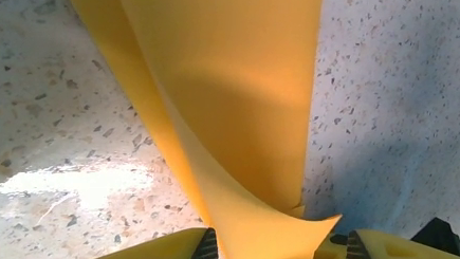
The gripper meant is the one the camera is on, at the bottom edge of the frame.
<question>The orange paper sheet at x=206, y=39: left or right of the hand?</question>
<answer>left</answer>
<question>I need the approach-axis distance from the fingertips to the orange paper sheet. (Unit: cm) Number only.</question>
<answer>4.5</answer>
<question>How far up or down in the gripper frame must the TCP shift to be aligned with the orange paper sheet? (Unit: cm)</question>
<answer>up by 3.4</answer>
